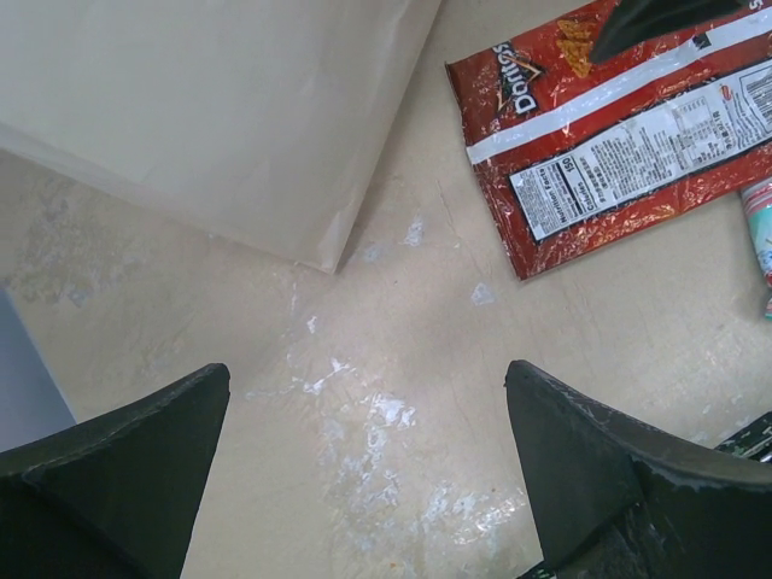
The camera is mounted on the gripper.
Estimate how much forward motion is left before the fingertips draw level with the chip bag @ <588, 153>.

220mm

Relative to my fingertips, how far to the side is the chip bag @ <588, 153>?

right by 152mm

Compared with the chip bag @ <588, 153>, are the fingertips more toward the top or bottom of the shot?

bottom

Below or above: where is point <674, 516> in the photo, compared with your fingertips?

below

